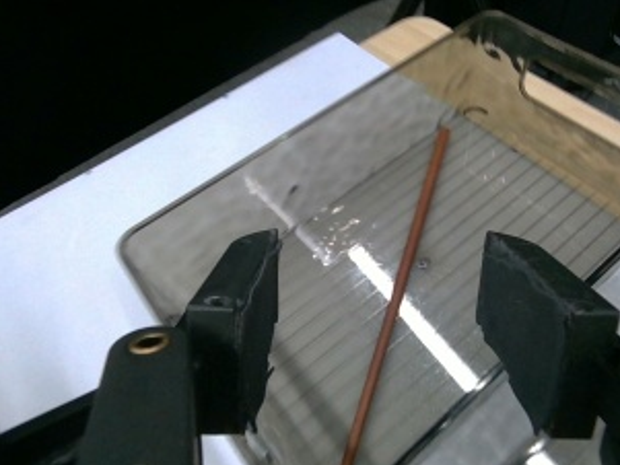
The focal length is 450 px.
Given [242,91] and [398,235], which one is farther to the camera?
[242,91]

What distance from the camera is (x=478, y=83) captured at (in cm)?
31.6

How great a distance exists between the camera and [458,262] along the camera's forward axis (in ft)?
0.857

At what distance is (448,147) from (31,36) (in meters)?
0.396

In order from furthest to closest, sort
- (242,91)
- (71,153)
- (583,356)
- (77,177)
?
(71,153)
(242,91)
(77,177)
(583,356)

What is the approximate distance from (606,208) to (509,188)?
58 millimetres

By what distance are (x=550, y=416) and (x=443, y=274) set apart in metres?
0.190

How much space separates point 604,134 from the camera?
0.259m

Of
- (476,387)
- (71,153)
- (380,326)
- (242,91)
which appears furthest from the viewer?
(71,153)

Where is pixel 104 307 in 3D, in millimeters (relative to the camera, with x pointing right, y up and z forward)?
(-128, -47, 287)

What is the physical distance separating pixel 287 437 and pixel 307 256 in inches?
4.13

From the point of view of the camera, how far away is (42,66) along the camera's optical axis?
0.445 metres

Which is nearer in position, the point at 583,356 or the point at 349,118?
the point at 583,356

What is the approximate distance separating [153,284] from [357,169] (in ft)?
0.481

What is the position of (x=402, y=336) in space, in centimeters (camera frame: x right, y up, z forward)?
(5.1, -5.7, 24.3)

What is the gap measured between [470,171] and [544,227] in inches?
2.40

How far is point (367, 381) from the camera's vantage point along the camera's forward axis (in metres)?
0.231

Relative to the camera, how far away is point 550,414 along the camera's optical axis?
0.072 metres

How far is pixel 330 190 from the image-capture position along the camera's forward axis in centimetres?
29.3

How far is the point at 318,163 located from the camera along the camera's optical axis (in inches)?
10.64

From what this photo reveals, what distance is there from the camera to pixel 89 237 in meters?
0.322

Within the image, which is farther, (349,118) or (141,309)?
(141,309)

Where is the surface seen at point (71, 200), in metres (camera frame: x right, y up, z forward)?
(-0.178, 0.024, 0.345)
